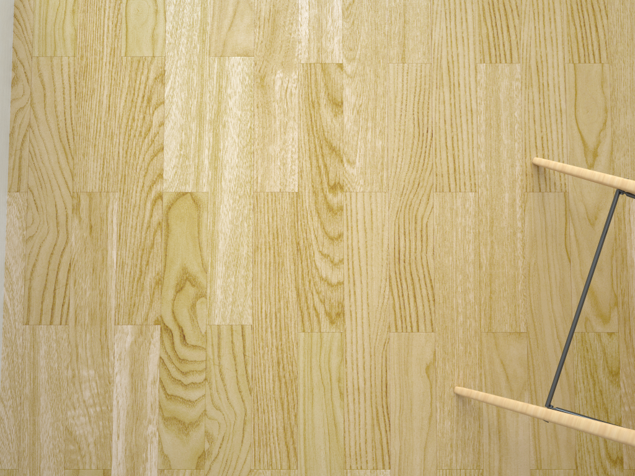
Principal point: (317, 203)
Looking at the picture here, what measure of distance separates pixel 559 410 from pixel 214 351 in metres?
0.52

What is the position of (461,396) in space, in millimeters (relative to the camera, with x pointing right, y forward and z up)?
(237, 905, -318)

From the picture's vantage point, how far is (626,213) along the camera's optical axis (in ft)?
3.03

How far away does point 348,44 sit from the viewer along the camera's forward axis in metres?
0.94

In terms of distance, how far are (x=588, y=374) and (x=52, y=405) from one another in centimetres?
89

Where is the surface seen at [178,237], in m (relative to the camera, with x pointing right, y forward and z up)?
(-0.23, 0.92, -0.06)

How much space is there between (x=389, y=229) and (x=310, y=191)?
5.8 inches

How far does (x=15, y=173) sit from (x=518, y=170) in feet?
2.79

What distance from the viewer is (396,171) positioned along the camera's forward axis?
36.5 inches

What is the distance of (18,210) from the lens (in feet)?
3.03

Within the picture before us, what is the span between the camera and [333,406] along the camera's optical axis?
0.90 m

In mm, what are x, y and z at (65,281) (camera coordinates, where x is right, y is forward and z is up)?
(-421, 918, -130)

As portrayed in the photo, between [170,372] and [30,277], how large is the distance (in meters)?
0.29

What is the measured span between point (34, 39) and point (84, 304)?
1.51ft

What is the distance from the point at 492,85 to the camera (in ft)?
3.08

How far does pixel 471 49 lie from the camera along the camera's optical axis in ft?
3.09

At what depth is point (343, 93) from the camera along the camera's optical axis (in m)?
0.94

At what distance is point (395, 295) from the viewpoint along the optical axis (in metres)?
0.92
